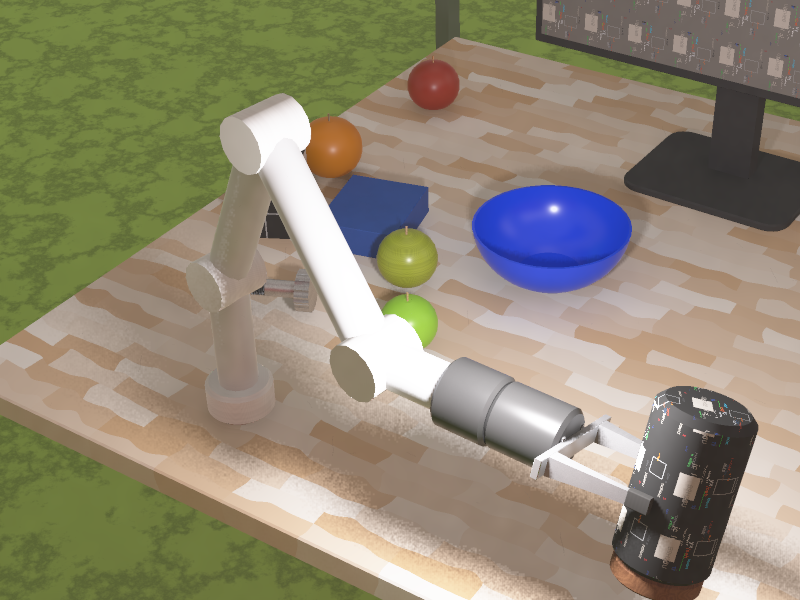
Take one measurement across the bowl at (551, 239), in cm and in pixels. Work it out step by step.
Physical span ~ 17.6 cm
Edge pixels: (474, 239), (629, 239)
Span in pixels = 629 - 474 = 155 px
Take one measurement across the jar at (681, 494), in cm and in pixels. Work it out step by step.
Physical span ~ 7.3 cm
Edge pixels: (631, 478), (730, 511)
Span in pixels = sqrt((730 - 631)**2 + (511 - 478)**2) = 104 px
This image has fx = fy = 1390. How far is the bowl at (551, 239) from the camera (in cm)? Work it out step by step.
Distance = focal length * physical span / span in pixels = 1390 * 17.6 / 155 = 157.8 cm
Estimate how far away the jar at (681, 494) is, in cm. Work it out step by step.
Distance = focal length * physical span / span in pixels = 1390 * 7.3 / 104 = 97.6 cm
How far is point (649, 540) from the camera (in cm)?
99.7
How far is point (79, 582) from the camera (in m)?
2.193
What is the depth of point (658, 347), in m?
1.484
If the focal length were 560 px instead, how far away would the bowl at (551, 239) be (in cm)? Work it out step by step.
Distance = focal length * physical span / span in pixels = 560 * 17.6 / 155 = 63.6 cm
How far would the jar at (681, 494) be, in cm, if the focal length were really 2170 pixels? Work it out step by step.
Distance = focal length * physical span / span in pixels = 2170 * 7.3 / 104 = 152.3 cm
